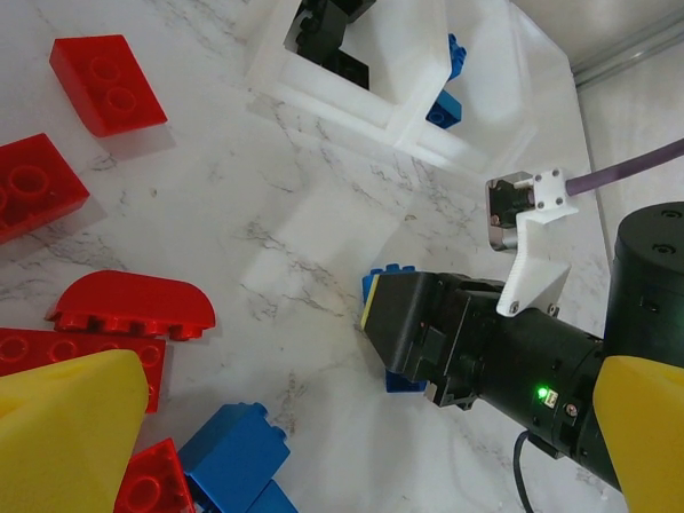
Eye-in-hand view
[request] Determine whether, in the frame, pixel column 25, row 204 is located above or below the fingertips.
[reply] Above.
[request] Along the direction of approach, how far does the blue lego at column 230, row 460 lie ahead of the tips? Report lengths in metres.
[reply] 0.052 metres.
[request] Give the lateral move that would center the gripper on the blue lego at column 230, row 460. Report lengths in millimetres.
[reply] Left by 61 millimetres.
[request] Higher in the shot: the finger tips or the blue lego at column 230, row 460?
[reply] The finger tips.
